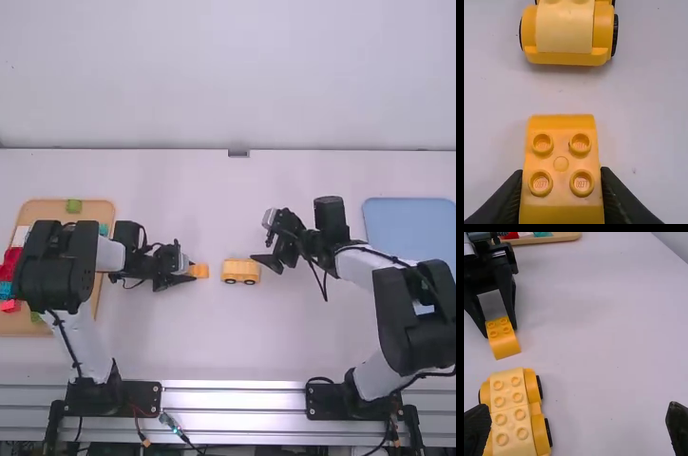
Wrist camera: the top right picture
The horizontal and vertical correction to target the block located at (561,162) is 0.0 cm to the left and 1.2 cm up.
